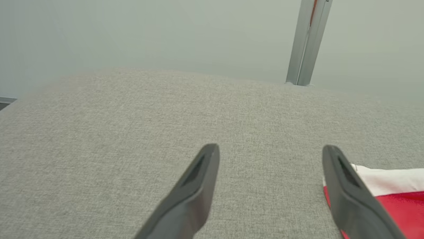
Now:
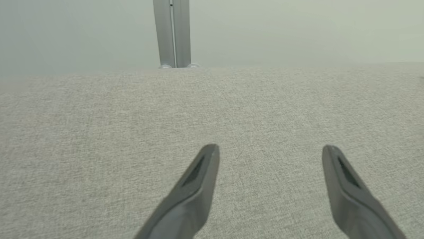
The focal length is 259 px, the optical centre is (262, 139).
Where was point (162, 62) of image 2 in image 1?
[287, 80]
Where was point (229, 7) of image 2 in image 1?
[354, 42]
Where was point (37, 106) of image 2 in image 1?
[242, 98]
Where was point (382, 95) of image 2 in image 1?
out of view
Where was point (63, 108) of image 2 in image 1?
[259, 102]
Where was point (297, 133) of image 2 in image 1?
[421, 153]
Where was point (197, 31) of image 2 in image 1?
[322, 57]
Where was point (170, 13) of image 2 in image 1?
[305, 41]
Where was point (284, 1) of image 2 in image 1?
[404, 43]
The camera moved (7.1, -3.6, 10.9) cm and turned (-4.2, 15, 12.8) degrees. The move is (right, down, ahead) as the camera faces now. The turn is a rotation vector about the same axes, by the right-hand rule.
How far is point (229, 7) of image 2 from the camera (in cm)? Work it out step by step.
In image 1: (354, 42)
Lens distortion: small
Without the rotation = (354, 42) rotated by (4.2, -15, -12.8) degrees = (260, 14)
Shift in x = 260 - 229 = 31 px
Pixels from centre = 260 - 262 = -2 px
Depth = (focal length × move right - pixels from centre × move ahead) / shift = (259 × 7.1 - (-2) × 10.9) / 31 = (1838.9 - (-21.8)) / 31 = 1860.7 / 31 = 60.0 cm
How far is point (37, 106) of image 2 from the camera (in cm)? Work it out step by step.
In image 1: (242, 98)
Lens distortion: too large to triangulate
Estimated depth ≈ 22.9 cm
